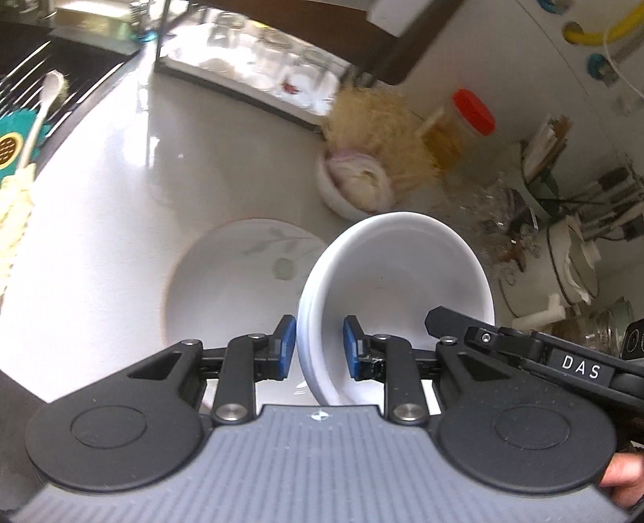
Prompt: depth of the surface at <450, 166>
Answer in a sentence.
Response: Seen from the camera, the surface at <450, 166> lies at a depth of 0.489 m.

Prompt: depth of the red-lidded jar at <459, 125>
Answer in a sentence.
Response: Seen from the camera, the red-lidded jar at <459, 125> lies at a depth of 0.419 m.

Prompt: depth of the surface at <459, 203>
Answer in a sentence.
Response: Seen from the camera, the surface at <459, 203> lies at a depth of 0.388 m.

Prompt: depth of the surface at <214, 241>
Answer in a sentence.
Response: Seen from the camera, the surface at <214, 241> lies at a depth of 0.247 m.

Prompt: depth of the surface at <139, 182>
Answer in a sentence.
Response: Seen from the camera, the surface at <139, 182> lies at a depth of 0.276 m.

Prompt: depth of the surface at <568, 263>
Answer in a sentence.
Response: Seen from the camera, the surface at <568, 263> lies at a depth of 0.402 m.

